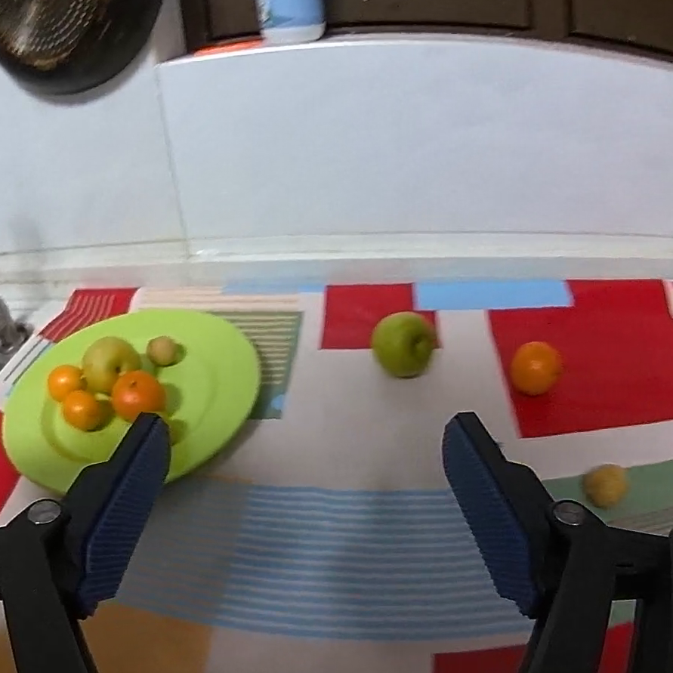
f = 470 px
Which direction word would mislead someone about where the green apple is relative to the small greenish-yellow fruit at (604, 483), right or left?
right
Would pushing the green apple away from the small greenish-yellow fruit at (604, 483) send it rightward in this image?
no
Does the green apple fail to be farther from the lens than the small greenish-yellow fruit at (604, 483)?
no
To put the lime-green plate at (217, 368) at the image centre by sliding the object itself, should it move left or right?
right
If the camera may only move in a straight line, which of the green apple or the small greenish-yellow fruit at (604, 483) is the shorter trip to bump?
the small greenish-yellow fruit
